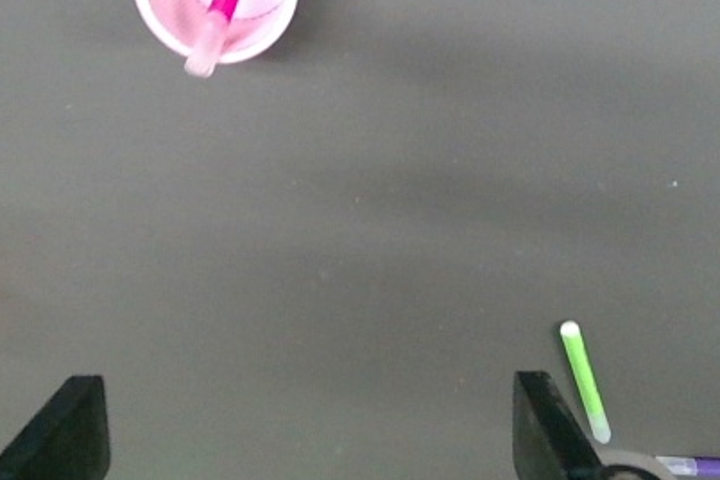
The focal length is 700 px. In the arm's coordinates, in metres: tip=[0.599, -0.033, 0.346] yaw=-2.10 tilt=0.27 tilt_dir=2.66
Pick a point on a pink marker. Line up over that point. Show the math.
Pink marker: at (210, 42)
Where the gripper would land: (334, 72)
Gap right in the image ≈ -0.068 m
Gap up in the image ≈ 0.040 m
Image right, in the arm's axes = (cos(yaw), sin(yaw)) = (cos(-2.10), sin(-2.10)) = (-0.505, -0.863)
Image up, in the arm's axes = (-sin(yaw), cos(yaw)) = (0.863, -0.505)
Move = gap right · image right + gap up · image up = -0.068 · (-0.505, -0.863) + 0.040 · (0.863, -0.505) = (0.069, 0.038) m
Goal = tip + move = (0.599, -0.033) + (0.069, 0.038) = (0.668, 0.005) m
Length of the move = √(0.069² + 0.038²) = 0.079 m
Lined up already (within 0.02 m)? 0.079 ≥ 0.02, so no
